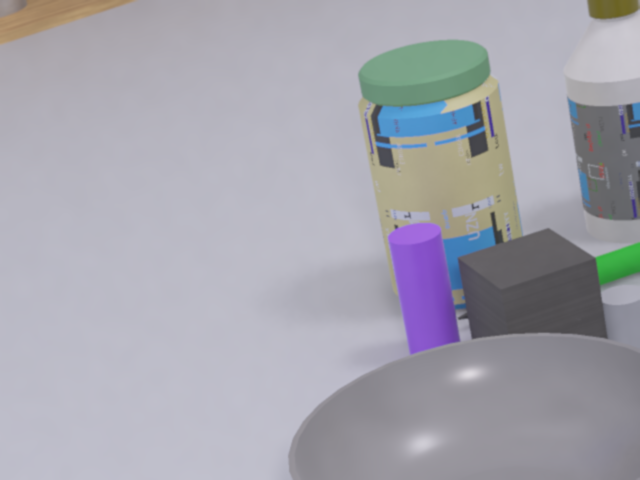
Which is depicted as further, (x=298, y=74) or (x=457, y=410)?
(x=298, y=74)

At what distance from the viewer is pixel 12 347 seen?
1156 mm

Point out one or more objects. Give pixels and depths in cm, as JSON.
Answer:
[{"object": "block", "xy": [532, 288], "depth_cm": 97.0}, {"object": "cylinder", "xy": [622, 314], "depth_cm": 98.4}]

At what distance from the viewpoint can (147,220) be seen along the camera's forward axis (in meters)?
1.319

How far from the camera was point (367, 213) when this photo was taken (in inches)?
49.28

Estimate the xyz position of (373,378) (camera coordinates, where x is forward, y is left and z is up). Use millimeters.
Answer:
(920, -26, -67)

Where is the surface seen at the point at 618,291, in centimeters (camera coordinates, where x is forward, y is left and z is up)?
(99.8, -15.8, -2.7)

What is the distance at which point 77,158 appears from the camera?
148.0 centimetres

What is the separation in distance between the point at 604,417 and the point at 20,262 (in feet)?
1.719

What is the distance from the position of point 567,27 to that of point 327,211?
1.258 feet

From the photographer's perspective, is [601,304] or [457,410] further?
[601,304]

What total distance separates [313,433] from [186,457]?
0.379ft

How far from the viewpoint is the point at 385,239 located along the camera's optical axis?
1.093 m

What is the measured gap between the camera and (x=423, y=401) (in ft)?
3.042

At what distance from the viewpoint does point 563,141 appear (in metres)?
1.308

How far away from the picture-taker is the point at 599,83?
1.090 meters

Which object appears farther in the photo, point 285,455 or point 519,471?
point 285,455

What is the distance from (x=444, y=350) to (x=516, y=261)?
8.6 cm
